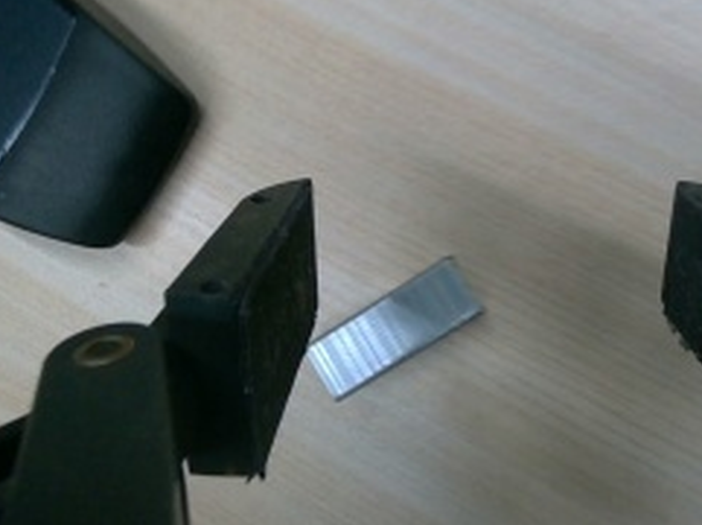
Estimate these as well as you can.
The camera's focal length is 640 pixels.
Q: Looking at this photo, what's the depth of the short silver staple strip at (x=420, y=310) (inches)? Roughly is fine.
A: 5
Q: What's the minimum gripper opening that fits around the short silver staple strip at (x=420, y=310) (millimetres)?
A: 13
